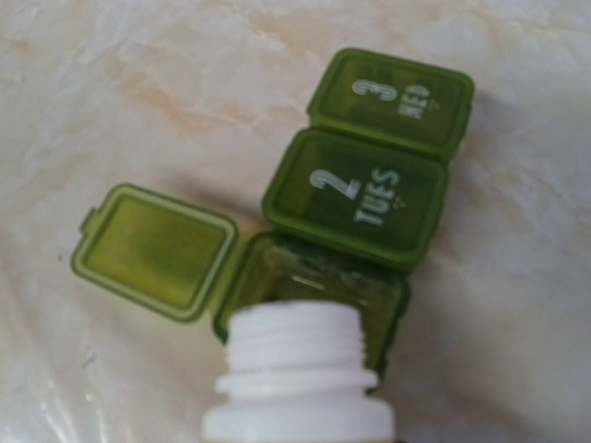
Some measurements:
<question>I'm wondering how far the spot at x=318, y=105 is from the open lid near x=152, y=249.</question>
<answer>5.7 centimeters</answer>
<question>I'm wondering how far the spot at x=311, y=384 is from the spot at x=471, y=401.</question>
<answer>5.7 centimeters</answer>
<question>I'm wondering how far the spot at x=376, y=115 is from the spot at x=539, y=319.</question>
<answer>6.8 centimeters</answer>
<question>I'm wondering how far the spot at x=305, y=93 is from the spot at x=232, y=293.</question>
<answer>7.8 centimeters</answer>
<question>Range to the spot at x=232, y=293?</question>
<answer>11.0 centimeters</answer>
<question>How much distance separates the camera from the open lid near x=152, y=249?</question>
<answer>11.7 centimeters</answer>
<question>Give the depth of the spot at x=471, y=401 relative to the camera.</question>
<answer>10.7 centimeters</answer>
